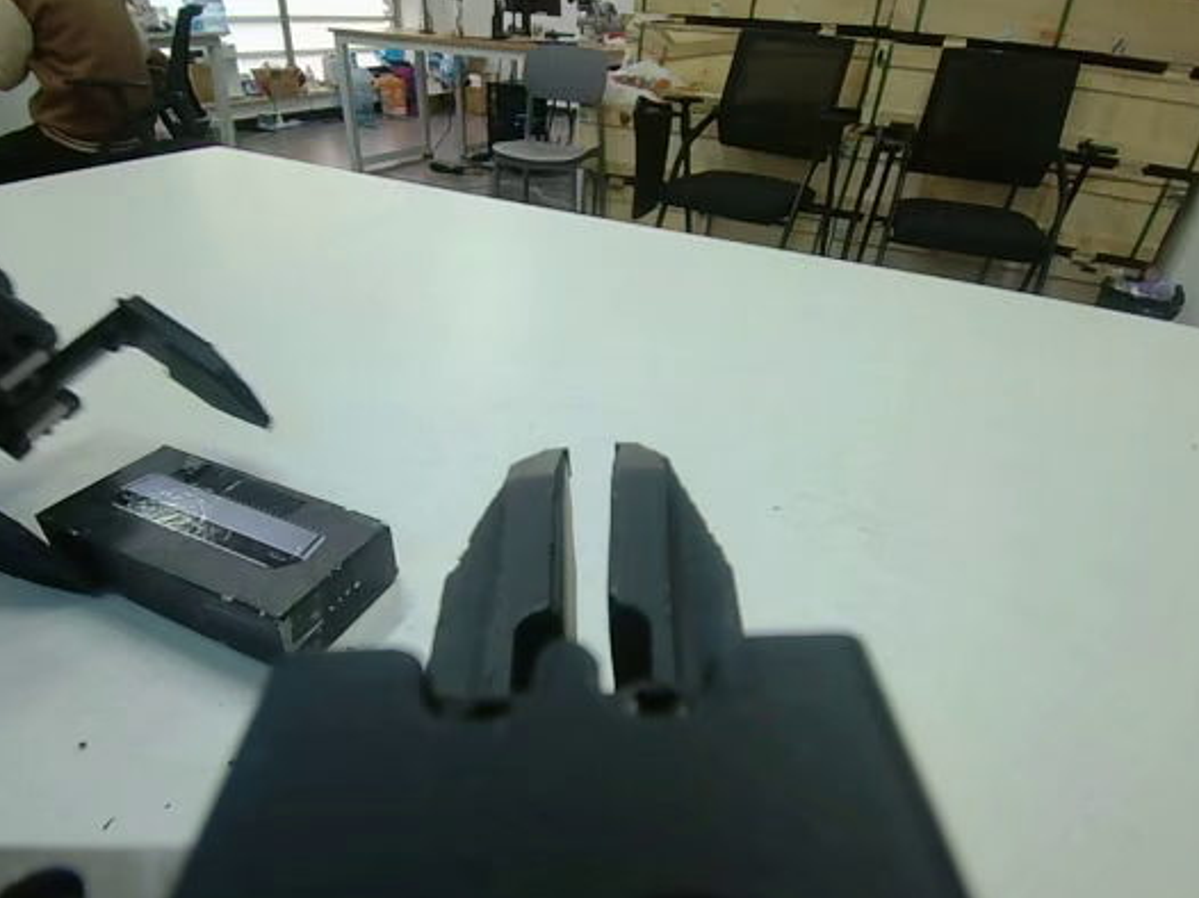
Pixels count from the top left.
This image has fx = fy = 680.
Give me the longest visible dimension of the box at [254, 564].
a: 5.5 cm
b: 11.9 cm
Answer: b
